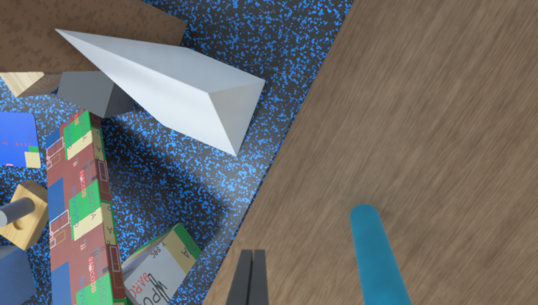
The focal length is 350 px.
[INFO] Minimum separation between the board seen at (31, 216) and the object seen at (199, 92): 5.5 inches
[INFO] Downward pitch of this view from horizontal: 74°
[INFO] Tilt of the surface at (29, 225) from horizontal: 0°
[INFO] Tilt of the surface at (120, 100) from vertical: 0°
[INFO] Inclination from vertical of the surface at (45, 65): 0°
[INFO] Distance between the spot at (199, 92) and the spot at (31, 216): 11.4 inches
